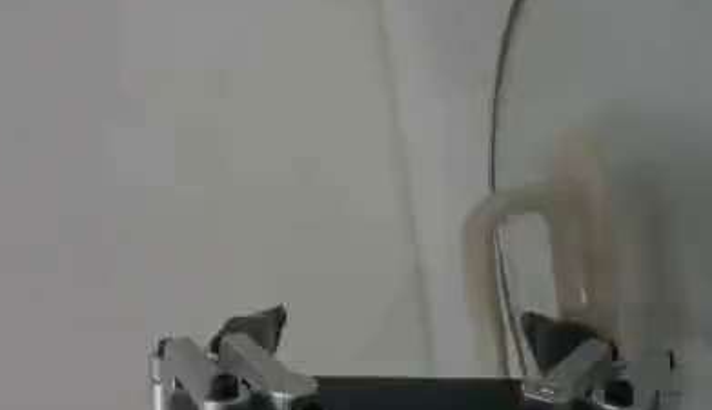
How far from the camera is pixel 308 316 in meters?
0.557

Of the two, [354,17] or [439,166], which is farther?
[354,17]

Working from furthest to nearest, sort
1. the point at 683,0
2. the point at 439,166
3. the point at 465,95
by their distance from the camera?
the point at 439,166 > the point at 465,95 > the point at 683,0

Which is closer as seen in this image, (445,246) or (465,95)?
(465,95)

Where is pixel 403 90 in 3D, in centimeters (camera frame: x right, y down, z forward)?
(4.2, -10.1, 52.5)

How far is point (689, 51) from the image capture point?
16.4 cm

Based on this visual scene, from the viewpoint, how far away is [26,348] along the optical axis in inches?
21.04

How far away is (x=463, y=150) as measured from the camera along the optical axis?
0.384 m

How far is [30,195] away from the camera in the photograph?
530 millimetres

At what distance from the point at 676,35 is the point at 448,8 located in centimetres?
21.3

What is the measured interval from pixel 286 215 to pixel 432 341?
0.179m

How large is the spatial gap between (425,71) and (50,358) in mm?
403

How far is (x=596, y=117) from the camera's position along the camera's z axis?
21.9cm

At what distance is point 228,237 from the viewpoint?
0.547 meters

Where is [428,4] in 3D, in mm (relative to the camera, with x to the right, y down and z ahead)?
(50, -137, 403)

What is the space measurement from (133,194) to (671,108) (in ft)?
1.524

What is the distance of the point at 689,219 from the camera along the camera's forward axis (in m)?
0.180

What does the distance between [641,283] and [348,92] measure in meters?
0.381

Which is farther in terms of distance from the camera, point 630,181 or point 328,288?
point 328,288

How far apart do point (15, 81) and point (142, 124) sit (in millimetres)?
112

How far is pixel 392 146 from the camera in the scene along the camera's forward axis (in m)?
0.556

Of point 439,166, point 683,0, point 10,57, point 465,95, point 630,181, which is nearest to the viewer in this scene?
point 683,0

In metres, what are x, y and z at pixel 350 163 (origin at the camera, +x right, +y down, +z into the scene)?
(-0.004, -0.039, 0.555)
